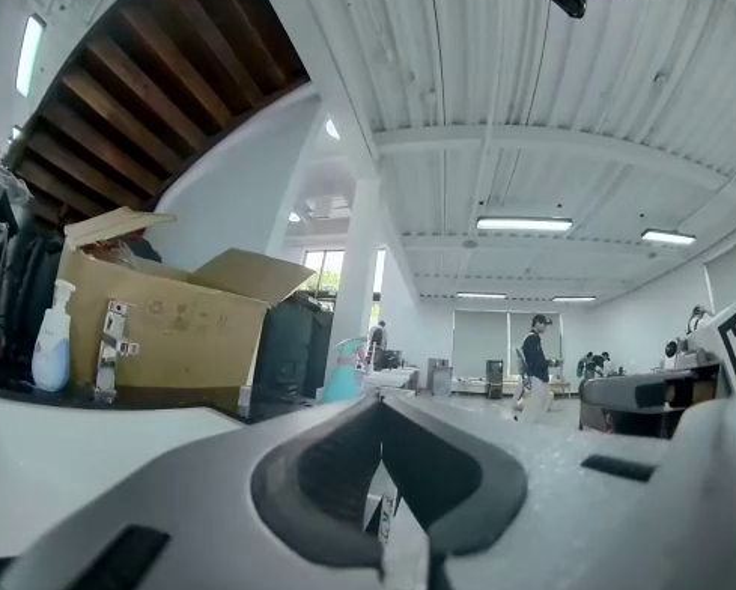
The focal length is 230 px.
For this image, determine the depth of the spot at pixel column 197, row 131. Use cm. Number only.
123.1
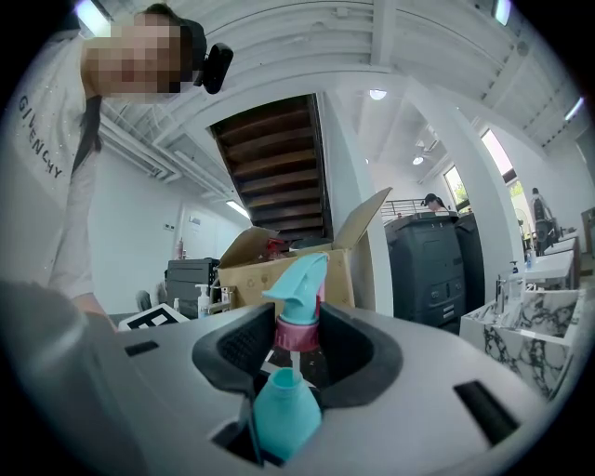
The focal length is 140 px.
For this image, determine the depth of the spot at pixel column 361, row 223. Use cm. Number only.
48.0
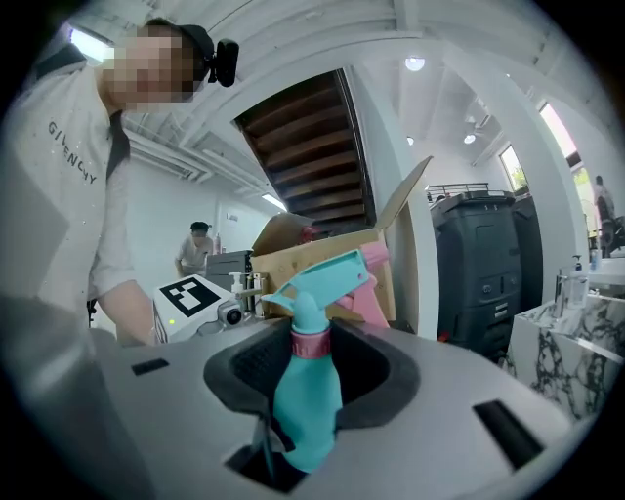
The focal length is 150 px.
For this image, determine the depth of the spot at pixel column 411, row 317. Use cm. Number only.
59.4
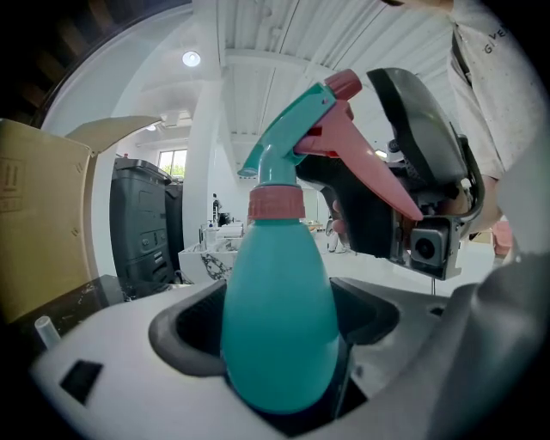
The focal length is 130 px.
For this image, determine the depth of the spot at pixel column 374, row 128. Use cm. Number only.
209.3
